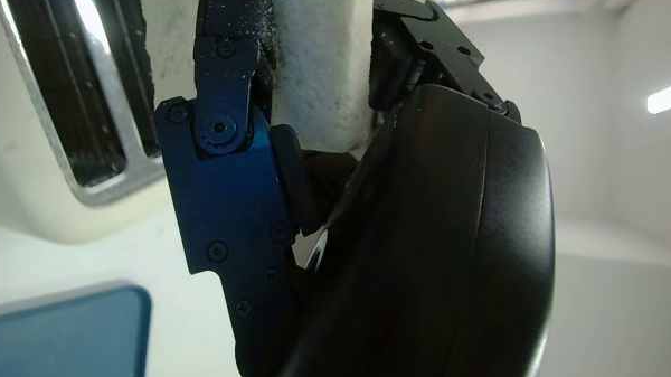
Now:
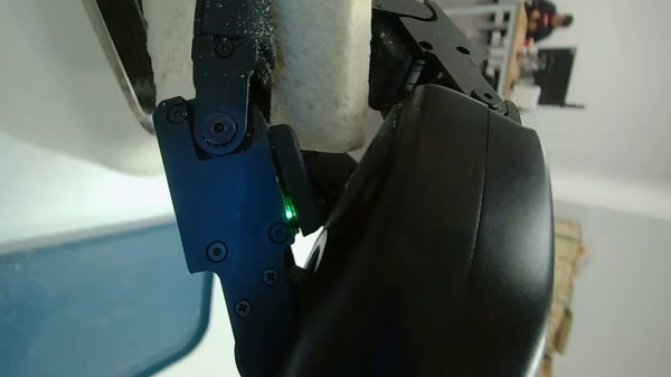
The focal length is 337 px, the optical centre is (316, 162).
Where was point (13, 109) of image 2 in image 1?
out of view
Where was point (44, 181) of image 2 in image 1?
out of view
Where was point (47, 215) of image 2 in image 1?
out of view
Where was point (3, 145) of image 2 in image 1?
out of view
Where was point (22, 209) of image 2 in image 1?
out of view
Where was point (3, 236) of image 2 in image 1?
out of view
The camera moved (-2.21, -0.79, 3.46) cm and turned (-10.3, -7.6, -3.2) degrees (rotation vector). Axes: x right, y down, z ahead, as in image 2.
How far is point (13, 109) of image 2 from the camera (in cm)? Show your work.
In image 1: out of view, so can't triangulate
Depth by eye ≈ 23.7 cm
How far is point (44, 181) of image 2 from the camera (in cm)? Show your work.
In image 1: out of view, so can't triangulate
Depth by eye ≈ 26.1 cm
